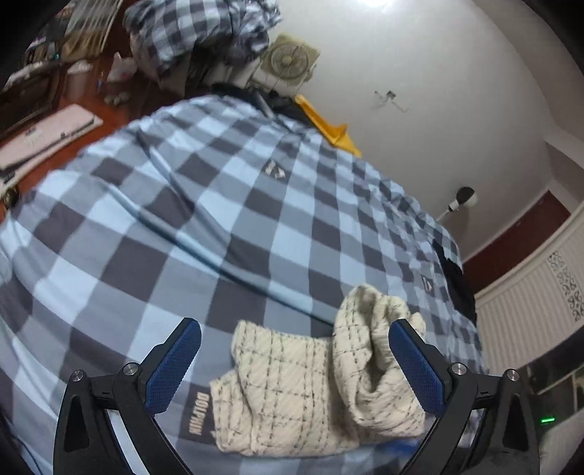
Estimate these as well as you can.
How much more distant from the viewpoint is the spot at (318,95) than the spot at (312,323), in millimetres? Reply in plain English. Behind the spot at (312,323), at a greater camera distance, sits the spot at (318,95), by 1304 mm.
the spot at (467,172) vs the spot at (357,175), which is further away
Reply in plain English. Measured from the camera, the farther of the spot at (467,172) and the spot at (357,175) is the spot at (467,172).
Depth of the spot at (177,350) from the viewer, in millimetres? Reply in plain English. The camera's distance to the spot at (177,350) comes out to 78 mm.
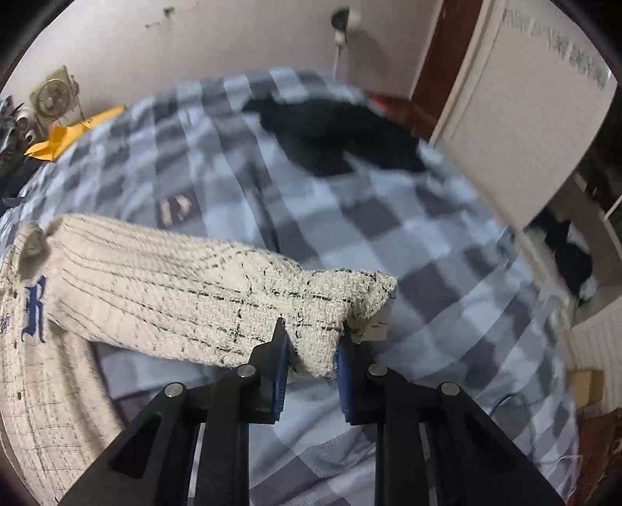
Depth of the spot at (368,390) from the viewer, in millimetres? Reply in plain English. The camera's distance to the spot at (368,390) comes out to 76 mm.
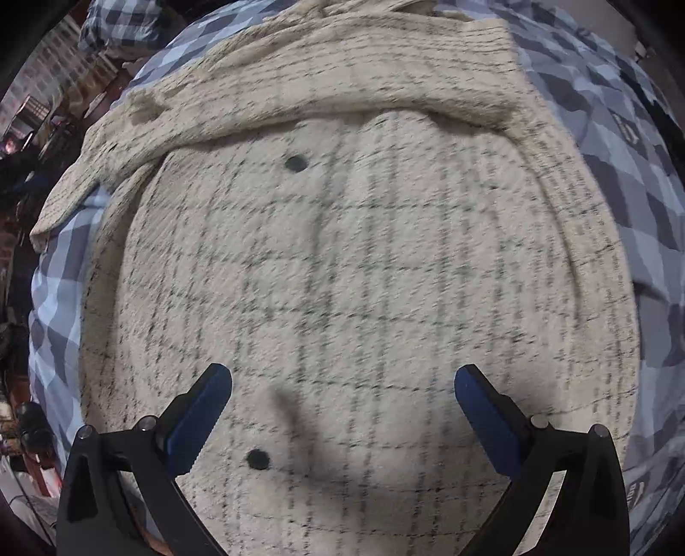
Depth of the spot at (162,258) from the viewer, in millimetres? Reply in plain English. The camera's distance to the spot at (162,258) comes out to 184 mm.
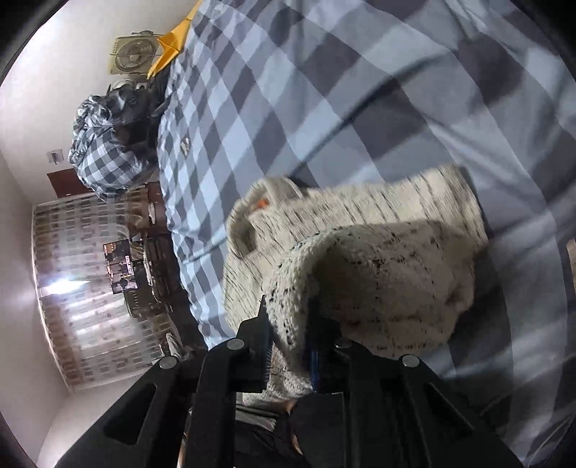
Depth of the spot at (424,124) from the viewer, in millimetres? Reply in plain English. The camera's distance to the spot at (424,124) comes out to 124 mm.
